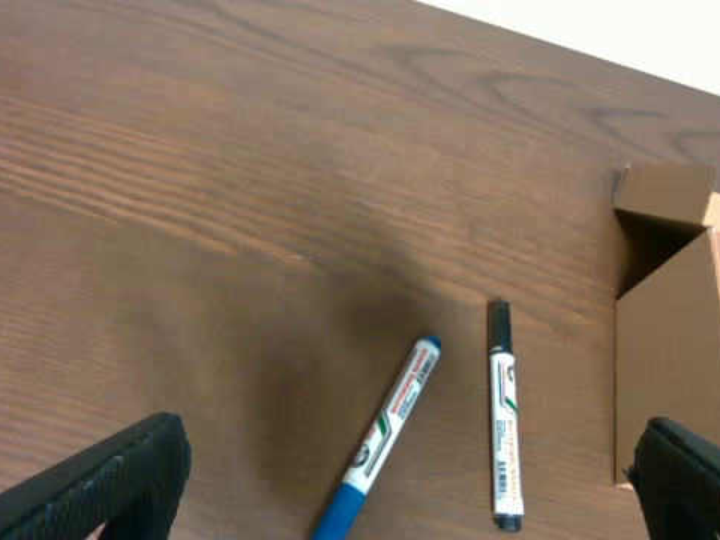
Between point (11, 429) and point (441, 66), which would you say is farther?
point (441, 66)

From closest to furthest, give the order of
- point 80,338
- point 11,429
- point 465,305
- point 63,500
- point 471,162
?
point 63,500 < point 11,429 < point 80,338 < point 465,305 < point 471,162

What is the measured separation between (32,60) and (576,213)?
445 millimetres

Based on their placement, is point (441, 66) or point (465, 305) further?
point (441, 66)

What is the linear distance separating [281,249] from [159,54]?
0.214 m

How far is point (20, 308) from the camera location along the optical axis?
0.298 meters

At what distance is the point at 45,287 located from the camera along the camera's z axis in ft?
1.003

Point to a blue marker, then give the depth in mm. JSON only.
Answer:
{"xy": [390, 435], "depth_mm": 270}

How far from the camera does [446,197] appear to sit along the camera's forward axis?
0.381 metres

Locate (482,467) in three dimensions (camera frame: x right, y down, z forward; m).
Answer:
(0.072, 0.116, 0.280)

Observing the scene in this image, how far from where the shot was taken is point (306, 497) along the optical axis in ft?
0.864

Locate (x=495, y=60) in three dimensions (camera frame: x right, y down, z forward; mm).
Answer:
(138, -212, 481)

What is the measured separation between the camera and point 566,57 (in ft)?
1.646

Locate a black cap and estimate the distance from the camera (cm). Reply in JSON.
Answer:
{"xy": [500, 327], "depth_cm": 31.4}

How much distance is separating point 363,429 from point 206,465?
86mm

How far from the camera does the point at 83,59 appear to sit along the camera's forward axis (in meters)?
0.405

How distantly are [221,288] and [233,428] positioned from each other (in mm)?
88

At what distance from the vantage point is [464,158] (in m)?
0.406

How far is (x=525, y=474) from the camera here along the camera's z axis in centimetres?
28.1
